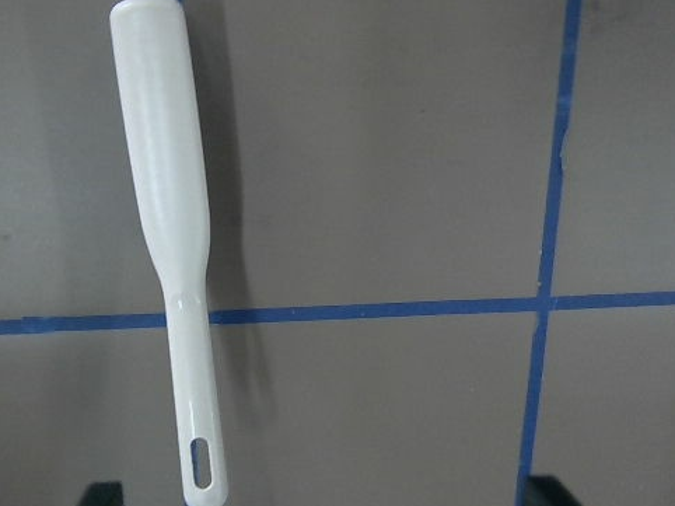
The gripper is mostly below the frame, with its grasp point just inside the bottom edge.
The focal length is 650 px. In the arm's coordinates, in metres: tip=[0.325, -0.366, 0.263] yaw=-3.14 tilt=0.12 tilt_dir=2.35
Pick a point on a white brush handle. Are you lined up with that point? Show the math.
White brush handle: at (150, 41)
Going straight down, the gripper lands at: (255, 276)
Offset right in the image ≈ -0.055 m
Offset up in the image ≈ 0.136 m
Image right, in the arm's axes = (cos(yaw), sin(yaw)) = (cos(-3.14), sin(-3.14)) = (-1.000, -0.002)
Image up, in the arm's axes = (-sin(yaw), cos(yaw)) = (0.002, -1.000)
Move = offset right × image right + offset up × image up = -0.055 × (-1.000, -0.002) + 0.136 × (0.002, -1.000) = (0.055, -0.136) m
Goal = tip + move = (0.325, -0.366) + (0.055, -0.136) = (0.380, -0.502) m
Distance to move = √(0.055² + (-0.136)²) = 0.147 m
Lined up (within 0.02 m)? 0.147 ≥ 0.02, so no
